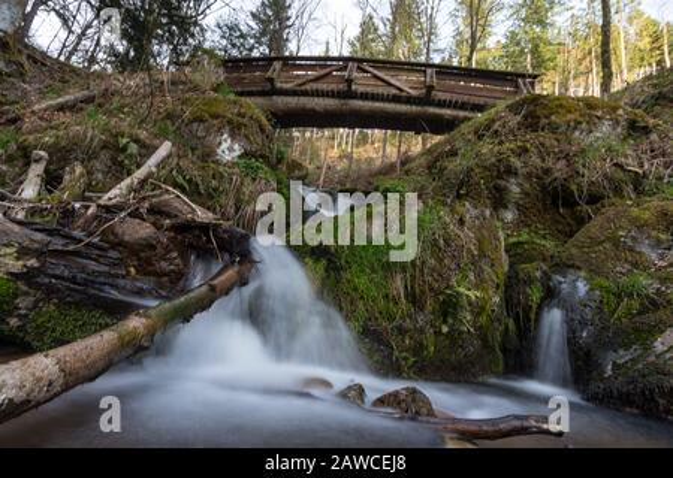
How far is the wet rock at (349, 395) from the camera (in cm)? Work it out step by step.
Edge pixels: (337, 394), (366, 394)
Real size ≈ 19.9 cm
Size in the image = 366 - 337 = 29 px
Focal length ≈ 440 px
Distance = focal length × real size / size in the image = 440 × 19.9 / 29 = 301.9 cm
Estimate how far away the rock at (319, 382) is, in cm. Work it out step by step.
Edge pixels: (301, 383), (333, 383)
Real size ≈ 23.3 cm
Size in the image = 333 - 301 = 32 px
Distance = focal length × real size / size in the image = 440 × 23.3 / 32 = 320.4 cm
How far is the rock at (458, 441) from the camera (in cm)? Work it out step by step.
Edge pixels: (444, 443), (477, 444)
Real size ≈ 17.6 cm
Size in the image = √((477 - 444)² + (444 - 443)²) = 33 px
Distance = focal length × real size / size in the image = 440 × 17.6 / 33 = 234.7 cm
